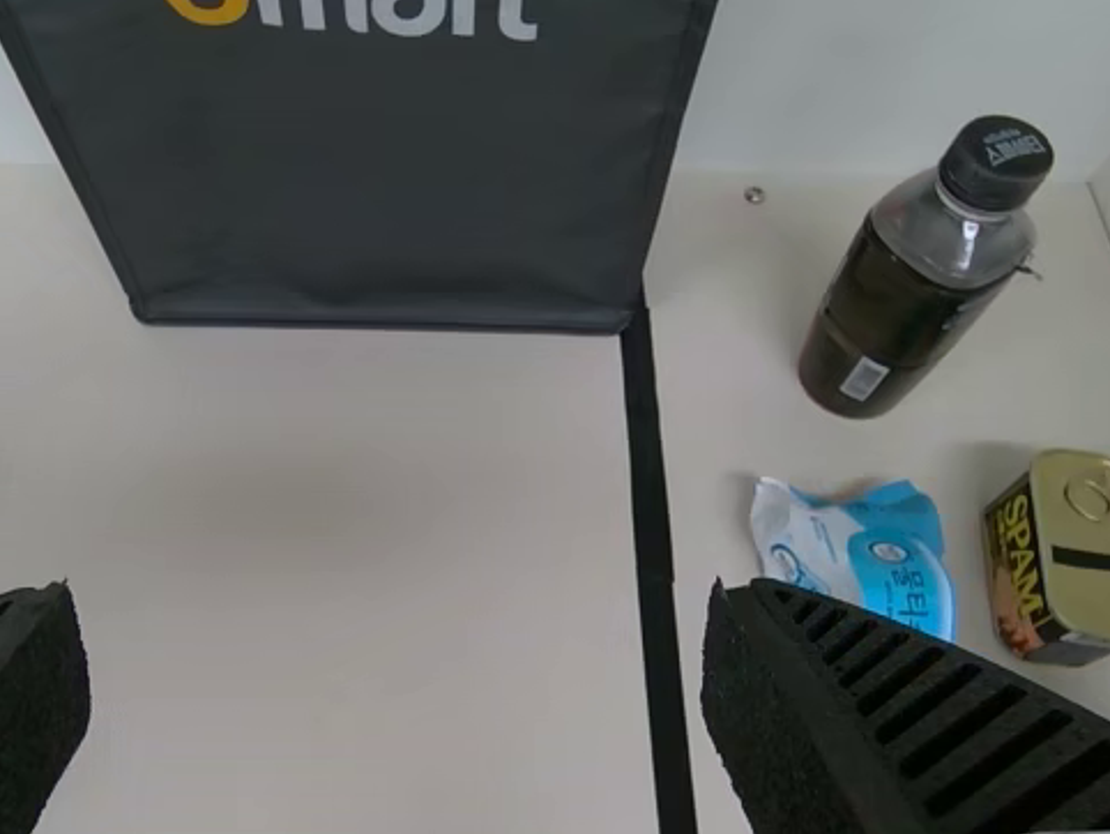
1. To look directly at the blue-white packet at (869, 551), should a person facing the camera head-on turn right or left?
Left
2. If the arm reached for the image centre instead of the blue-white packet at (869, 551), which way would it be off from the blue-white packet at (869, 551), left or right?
Left
